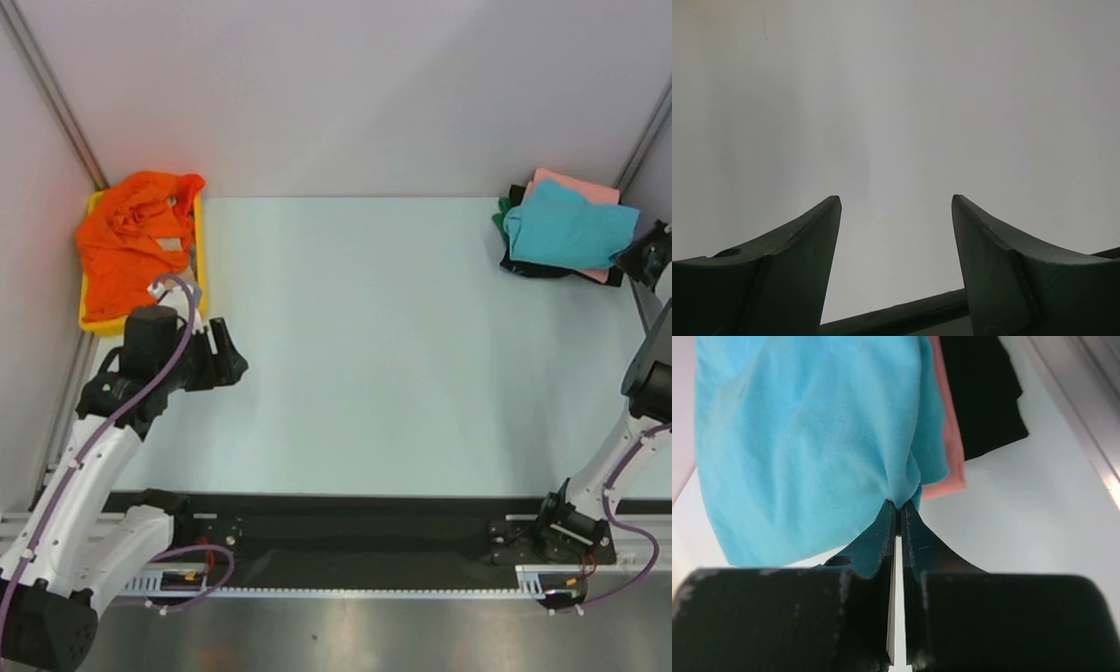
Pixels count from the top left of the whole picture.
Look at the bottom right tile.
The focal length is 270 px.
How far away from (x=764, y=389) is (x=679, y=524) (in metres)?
0.477

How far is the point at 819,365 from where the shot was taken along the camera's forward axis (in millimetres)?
185

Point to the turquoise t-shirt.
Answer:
(798,441)

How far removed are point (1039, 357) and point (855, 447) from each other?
178 millimetres

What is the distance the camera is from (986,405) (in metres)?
0.243

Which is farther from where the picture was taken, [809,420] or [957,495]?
[957,495]

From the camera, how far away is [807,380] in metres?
0.191

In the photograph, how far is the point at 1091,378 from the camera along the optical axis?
20.7 centimetres

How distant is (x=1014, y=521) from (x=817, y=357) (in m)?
0.207

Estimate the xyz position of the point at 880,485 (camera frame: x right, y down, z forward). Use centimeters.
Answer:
(-1.3, -1.0, 16.3)

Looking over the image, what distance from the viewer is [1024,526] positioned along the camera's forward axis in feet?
0.789

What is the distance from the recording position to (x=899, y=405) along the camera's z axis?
0.152 metres

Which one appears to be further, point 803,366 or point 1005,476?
point 1005,476

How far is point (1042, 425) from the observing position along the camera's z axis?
0.232 m

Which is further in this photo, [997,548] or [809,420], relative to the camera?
[997,548]

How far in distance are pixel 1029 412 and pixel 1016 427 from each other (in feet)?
0.053

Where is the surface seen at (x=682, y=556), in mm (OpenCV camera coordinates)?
(-447, 112, 540)

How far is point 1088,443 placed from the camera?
21.3 cm
